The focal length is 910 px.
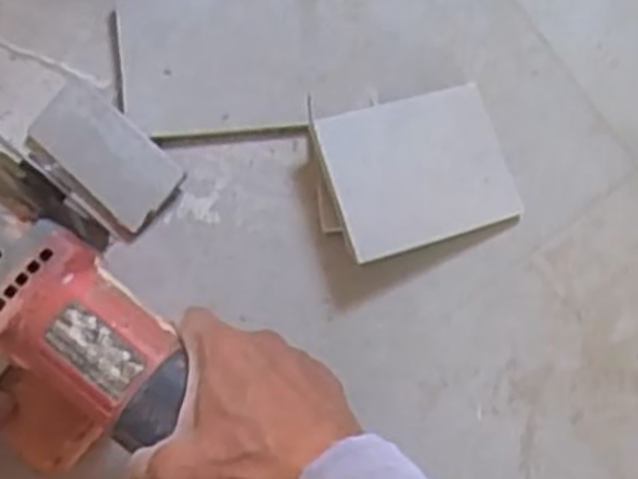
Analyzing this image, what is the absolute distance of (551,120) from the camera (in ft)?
1.983

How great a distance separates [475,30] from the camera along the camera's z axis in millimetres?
608

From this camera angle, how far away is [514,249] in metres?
0.593

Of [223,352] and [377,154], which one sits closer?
[223,352]

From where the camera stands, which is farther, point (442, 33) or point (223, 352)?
point (442, 33)

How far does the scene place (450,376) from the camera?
58.0 cm

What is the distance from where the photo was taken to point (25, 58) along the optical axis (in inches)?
23.64

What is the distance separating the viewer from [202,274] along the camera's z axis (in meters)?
0.585

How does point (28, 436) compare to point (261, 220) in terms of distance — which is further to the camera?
point (261, 220)

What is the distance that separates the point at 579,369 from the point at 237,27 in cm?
31.6

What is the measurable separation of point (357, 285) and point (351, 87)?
12.9 centimetres

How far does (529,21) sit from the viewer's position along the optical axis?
2.009 ft

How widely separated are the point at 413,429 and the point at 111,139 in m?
0.264

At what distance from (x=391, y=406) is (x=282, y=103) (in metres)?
0.207

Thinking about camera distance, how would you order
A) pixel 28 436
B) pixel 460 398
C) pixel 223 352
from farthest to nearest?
pixel 460 398
pixel 28 436
pixel 223 352

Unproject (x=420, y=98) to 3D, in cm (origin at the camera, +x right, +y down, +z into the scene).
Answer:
(6.6, -9.2, 58.8)

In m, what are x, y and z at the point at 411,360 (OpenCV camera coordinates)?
(0.060, 0.078, 0.581)

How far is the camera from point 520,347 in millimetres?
585

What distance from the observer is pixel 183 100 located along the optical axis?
59.0 centimetres

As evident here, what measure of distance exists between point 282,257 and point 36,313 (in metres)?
0.178

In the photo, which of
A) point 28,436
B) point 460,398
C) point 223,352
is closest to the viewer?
point 223,352

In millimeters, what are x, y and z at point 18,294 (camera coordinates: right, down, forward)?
(-145, 27, 453)

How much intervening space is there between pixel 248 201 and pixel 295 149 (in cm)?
4.6
